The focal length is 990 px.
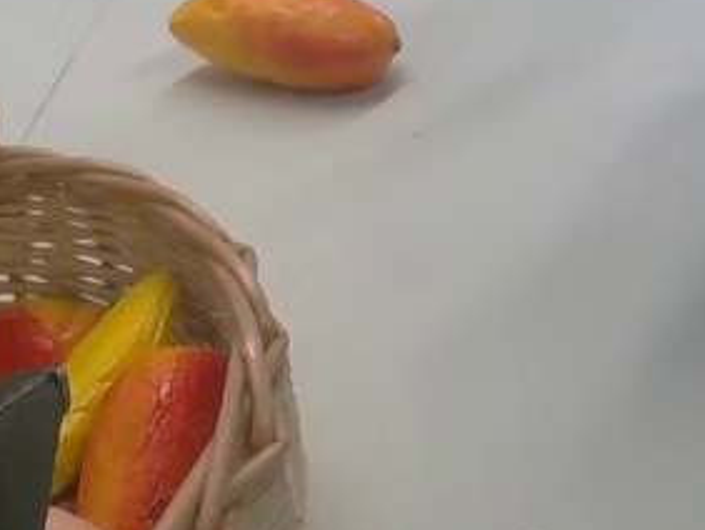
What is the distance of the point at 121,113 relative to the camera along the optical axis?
508 millimetres

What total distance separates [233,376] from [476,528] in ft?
0.421

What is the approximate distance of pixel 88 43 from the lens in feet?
1.883

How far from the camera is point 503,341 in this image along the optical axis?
1.155ft

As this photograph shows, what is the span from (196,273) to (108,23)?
0.384 meters

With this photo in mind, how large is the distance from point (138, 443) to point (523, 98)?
0.320 metres

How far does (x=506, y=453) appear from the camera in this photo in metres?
0.312

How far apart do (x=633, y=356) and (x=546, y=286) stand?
0.046 m

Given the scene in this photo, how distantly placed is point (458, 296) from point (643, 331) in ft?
0.220

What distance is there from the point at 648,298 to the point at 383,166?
0.138 m

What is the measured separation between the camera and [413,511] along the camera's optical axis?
29.6cm

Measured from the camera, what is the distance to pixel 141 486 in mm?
216

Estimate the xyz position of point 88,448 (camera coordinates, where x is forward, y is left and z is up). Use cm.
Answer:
(23.3, 6.4, -4.5)

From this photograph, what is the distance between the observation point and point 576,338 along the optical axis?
1.151ft

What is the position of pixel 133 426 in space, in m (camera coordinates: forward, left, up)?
(0.227, 0.051, -0.038)

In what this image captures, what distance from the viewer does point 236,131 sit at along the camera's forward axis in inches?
19.16

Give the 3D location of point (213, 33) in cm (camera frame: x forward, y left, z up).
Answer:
(50.7, 7.1, 11.7)

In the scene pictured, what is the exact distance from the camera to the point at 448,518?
293 mm
